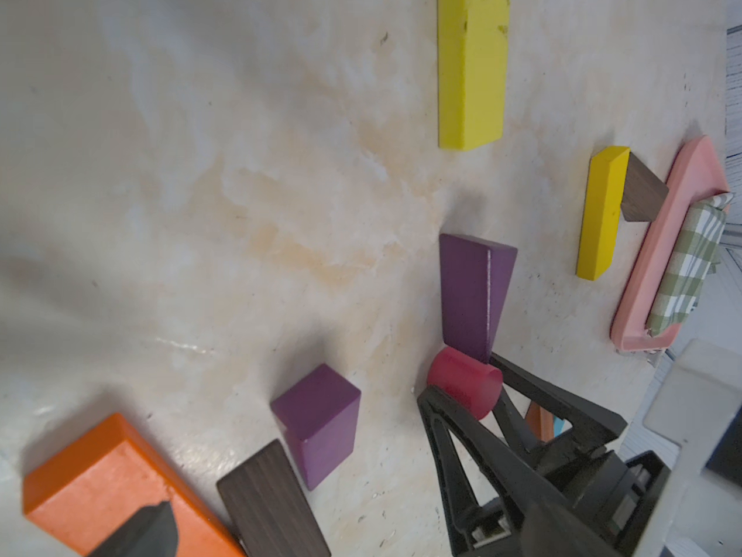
Judging from the image, how far is the orange bar seen at (109, 475) from the small purple block seen at (475, 263)? A rough figure will do. Write numbers in words.
Six inches

I need to know which of the orange bar seen at (109, 475) and the pink cylinder seen at (460, 375) is farther from the camera.
The pink cylinder

the depth at the small purple block seen at (475, 263)? A rough figure will do. Write numbers in words.
Seven inches

Can you tell whether the small purple block seen at (475, 263) is broader than 1.7 inches?
Nope

